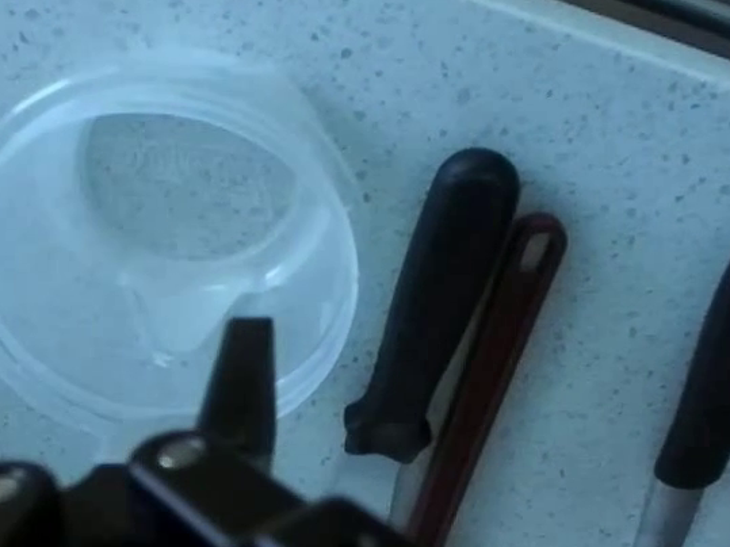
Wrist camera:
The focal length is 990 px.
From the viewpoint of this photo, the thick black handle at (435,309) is 33.9 cm away.
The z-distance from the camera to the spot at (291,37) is 30.6 cm.
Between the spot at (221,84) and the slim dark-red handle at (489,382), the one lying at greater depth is the slim dark-red handle at (489,382).
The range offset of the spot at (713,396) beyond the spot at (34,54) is 5.7 cm.
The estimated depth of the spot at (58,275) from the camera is 34.5 cm.
